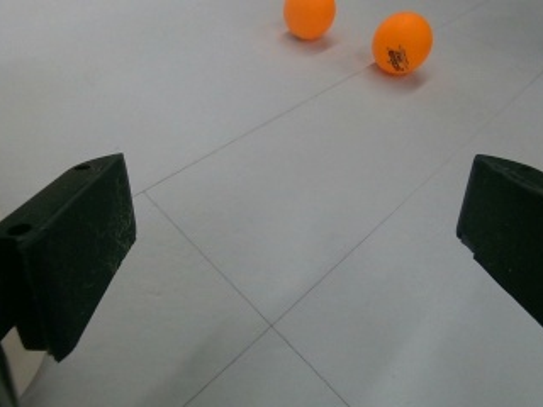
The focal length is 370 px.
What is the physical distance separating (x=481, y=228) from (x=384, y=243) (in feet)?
0.281

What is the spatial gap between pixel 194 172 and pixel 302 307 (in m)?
0.090

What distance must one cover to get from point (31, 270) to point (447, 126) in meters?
0.237

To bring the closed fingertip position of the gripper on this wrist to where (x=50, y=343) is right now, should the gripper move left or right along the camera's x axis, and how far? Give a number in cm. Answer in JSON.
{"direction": "left", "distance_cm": 4.6}

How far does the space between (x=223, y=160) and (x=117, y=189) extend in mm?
114

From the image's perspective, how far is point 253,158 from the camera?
201 millimetres

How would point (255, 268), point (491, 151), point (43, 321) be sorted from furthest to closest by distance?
1. point (491, 151)
2. point (255, 268)
3. point (43, 321)

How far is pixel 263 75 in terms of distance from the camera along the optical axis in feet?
0.839

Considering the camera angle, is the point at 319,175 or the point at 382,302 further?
the point at 319,175

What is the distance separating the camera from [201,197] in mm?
181

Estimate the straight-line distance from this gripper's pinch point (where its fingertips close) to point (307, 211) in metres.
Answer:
0.074

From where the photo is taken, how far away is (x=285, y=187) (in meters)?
0.189

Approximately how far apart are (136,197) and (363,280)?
11.3 cm

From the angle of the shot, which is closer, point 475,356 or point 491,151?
point 475,356

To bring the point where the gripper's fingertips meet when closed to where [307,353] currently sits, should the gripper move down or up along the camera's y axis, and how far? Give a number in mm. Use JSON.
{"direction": "down", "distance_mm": 60}

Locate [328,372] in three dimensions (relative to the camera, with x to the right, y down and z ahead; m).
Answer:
(0.021, 0.061, 0.132)

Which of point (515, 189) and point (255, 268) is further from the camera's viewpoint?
point (255, 268)

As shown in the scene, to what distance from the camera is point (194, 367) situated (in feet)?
0.427

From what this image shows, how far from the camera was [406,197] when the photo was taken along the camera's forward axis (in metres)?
0.190

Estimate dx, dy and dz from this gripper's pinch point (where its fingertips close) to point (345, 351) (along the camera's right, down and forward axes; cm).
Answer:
(2.2, 6.0, 3.0)

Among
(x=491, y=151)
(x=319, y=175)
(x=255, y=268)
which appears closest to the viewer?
(x=255, y=268)

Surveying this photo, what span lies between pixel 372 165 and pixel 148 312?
13.6 cm

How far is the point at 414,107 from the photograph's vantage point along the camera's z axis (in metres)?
0.243

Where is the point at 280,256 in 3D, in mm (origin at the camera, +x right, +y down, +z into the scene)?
(4, 23, 162)

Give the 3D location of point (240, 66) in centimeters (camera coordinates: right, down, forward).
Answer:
(-2.2, -9.7, 26.1)

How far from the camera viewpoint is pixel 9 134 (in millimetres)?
202

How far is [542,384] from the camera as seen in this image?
0.440 ft
